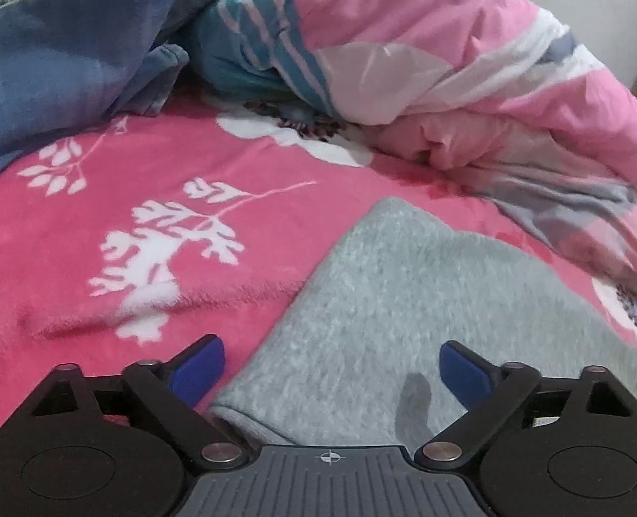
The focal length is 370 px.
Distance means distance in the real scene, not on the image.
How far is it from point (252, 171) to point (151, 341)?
0.186m

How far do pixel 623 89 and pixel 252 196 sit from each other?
1.763 ft

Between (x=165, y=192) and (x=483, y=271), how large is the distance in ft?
0.705

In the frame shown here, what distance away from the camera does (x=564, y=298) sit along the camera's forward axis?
9.07 inches

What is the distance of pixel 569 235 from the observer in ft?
1.369

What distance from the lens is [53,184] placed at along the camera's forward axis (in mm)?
194

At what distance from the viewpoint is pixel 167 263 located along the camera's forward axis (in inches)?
6.94

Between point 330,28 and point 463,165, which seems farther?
point 463,165

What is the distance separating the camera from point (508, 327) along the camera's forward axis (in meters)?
0.200

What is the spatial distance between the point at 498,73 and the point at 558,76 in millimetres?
89

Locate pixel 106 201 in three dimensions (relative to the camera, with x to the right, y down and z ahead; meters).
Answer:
(-0.130, -0.034, 0.200)

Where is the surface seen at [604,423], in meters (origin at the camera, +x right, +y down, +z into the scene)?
(0.060, 0.035, 0.056)

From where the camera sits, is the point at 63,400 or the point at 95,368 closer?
the point at 63,400

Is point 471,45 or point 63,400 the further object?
point 471,45

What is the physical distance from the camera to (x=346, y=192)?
32.8cm

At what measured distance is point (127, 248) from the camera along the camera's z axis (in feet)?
0.572

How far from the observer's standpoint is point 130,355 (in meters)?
0.130

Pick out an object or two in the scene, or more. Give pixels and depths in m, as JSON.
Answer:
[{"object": "plush pink floral blanket", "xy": [80, 238], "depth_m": 0.168}]
